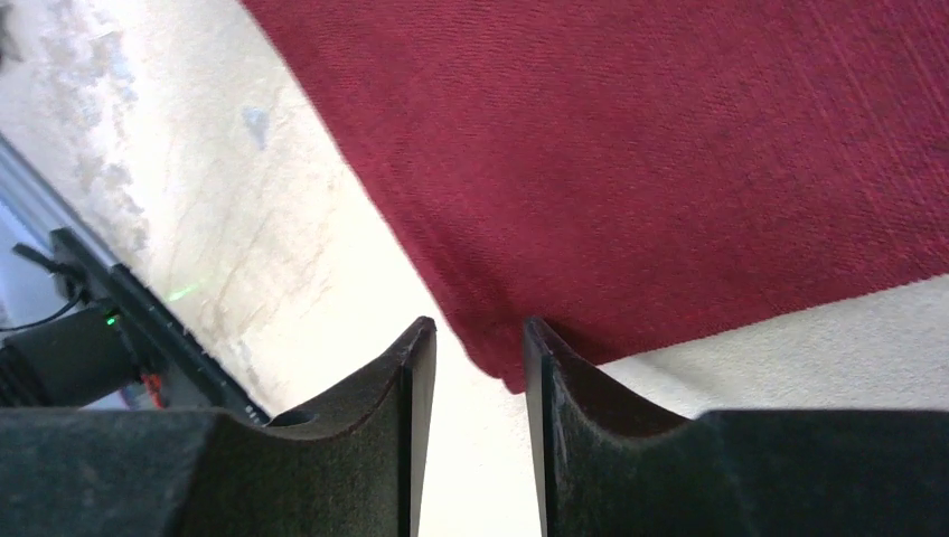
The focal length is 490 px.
The left/right gap between the gripper fingers and the dark red napkin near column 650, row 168 measures 4.3 cm right.
Along the tool axis, the dark red napkin sits beyond the tool tip by 1.3 cm.
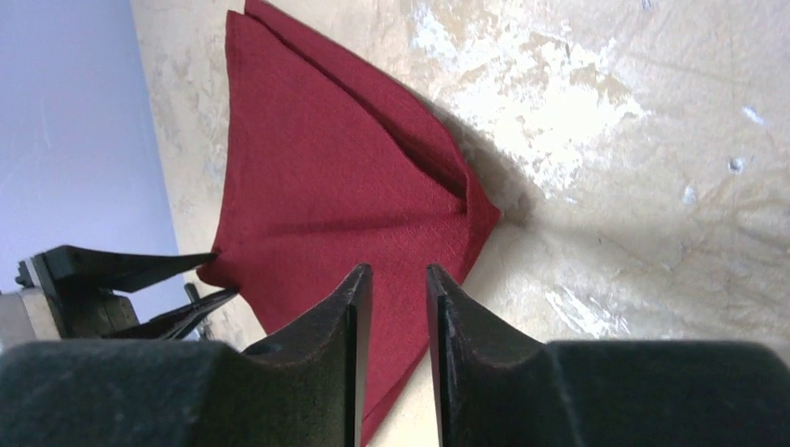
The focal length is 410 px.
The left/right gap between the gripper fingers and the dark red napkin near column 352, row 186 measures 2.8 cm left.
Along the tool axis, the dark red napkin sits beyond the tool tip by 8.8 cm.
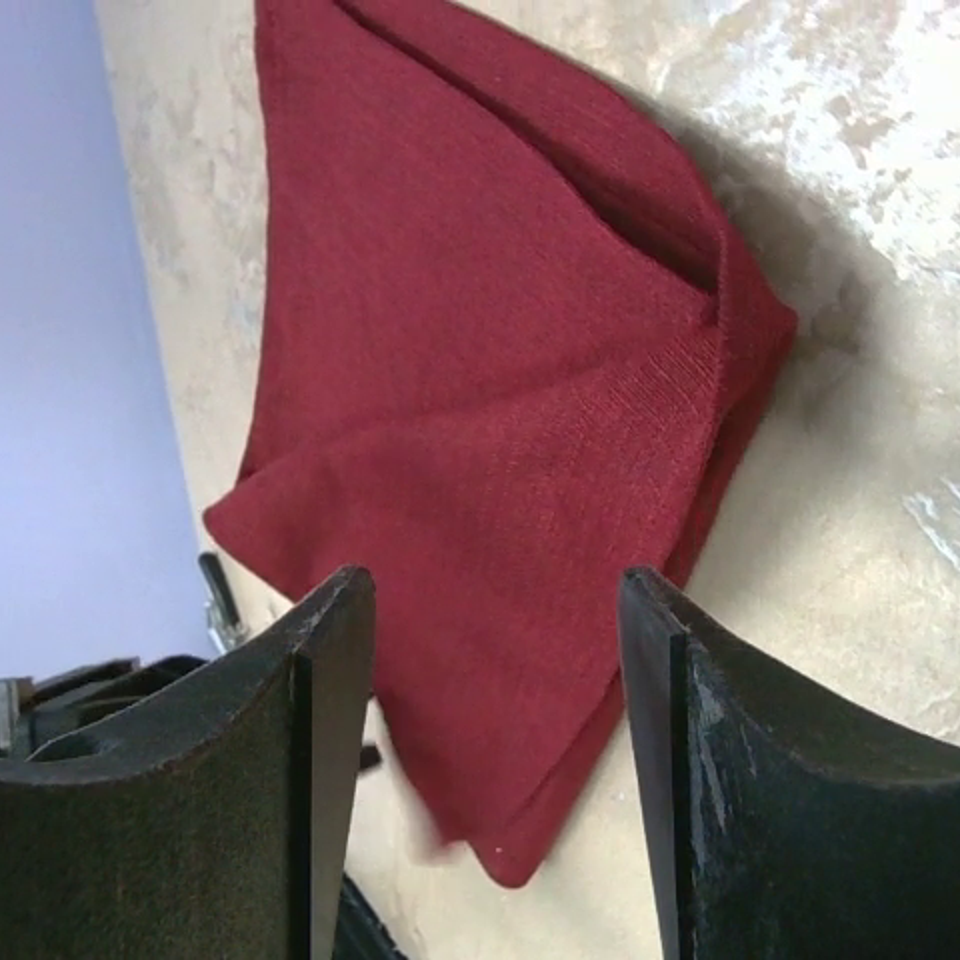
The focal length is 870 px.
The left/right gap between the gripper fingers and the dark red napkin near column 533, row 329 measures 0.9 cm right.
Along the tool axis, the dark red napkin sits beyond the tool tip by 10.0 cm.
